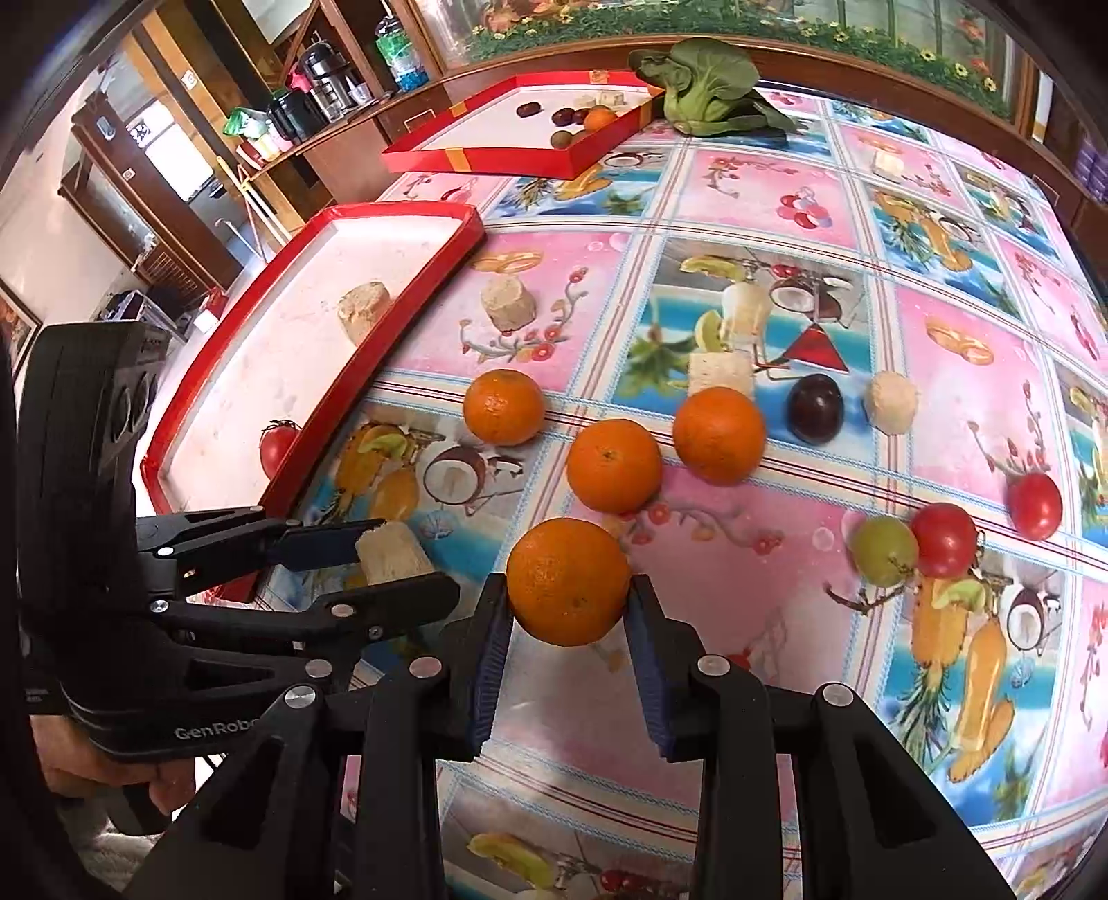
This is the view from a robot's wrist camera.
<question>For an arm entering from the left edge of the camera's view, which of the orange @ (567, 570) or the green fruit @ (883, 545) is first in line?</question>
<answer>the orange</answer>
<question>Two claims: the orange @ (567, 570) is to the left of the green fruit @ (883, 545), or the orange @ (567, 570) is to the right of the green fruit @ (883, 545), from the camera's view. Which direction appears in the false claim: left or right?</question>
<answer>right</answer>
